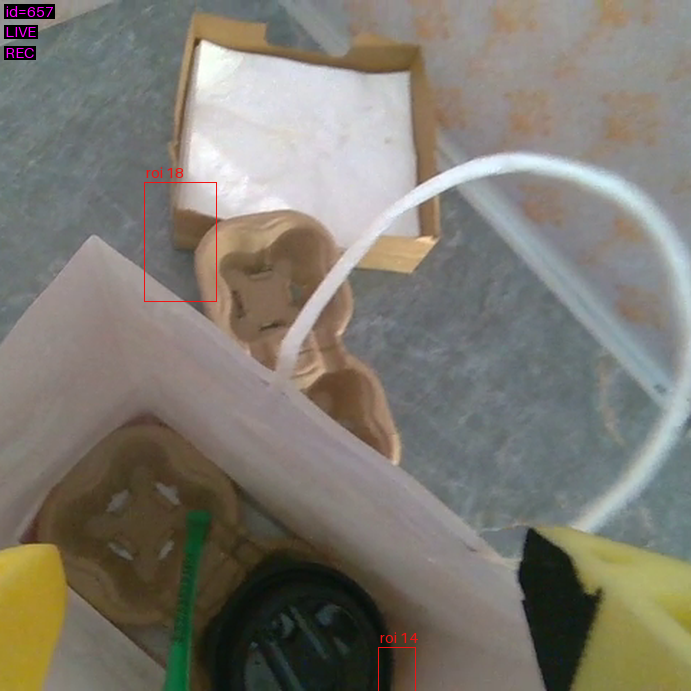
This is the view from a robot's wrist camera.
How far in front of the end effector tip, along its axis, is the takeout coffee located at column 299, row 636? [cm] 10.8 centimetres
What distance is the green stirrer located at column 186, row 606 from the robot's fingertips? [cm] 26.6 centimetres
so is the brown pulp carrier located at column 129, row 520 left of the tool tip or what Yes
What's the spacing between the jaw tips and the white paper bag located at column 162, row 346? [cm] 12.5 centimetres
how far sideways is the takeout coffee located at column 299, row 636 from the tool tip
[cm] Right by 0.5 centimetres
